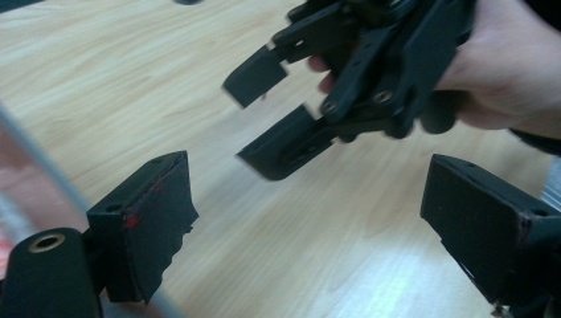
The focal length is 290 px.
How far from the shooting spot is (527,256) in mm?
65

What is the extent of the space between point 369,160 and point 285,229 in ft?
0.40

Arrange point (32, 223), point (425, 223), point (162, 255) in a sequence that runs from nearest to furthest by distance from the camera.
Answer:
1. point (162, 255)
2. point (32, 223)
3. point (425, 223)

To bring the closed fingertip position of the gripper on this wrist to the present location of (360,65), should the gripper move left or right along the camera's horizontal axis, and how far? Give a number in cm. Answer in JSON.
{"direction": "right", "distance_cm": 2.6}

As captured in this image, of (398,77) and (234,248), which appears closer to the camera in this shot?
(398,77)

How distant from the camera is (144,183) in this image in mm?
65

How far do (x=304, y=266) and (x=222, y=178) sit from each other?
10.7 centimetres

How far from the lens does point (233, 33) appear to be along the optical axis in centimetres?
38.6

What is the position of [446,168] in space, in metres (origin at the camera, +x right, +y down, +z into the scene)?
(0.052, 0.003, 0.089)

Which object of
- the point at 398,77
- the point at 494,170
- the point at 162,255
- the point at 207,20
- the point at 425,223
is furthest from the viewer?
the point at 207,20

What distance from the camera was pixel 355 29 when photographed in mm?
158

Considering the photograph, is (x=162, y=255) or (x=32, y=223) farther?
(x=32, y=223)

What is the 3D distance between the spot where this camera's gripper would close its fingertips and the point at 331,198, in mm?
167

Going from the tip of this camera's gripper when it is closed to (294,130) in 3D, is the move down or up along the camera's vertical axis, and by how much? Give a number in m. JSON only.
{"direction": "up", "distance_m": 0.021}

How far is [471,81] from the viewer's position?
0.15 metres

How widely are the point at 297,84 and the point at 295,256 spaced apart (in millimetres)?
206

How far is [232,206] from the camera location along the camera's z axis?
253mm

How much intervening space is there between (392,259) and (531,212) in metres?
0.20

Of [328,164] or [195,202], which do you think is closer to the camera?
[195,202]

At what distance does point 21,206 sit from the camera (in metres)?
0.22

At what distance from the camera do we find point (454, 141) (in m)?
0.34

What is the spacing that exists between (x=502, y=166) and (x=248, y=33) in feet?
1.17

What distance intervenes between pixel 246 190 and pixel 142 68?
0.632 feet

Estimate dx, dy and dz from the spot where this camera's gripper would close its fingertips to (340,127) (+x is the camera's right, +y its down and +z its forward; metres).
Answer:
(0.017, -0.022, 0.016)

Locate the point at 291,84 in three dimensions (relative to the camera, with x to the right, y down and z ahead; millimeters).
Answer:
(13, -91, 349)

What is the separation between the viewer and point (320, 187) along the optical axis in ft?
0.91

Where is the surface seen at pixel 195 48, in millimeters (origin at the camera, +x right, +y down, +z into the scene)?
(-107, -138, 357)
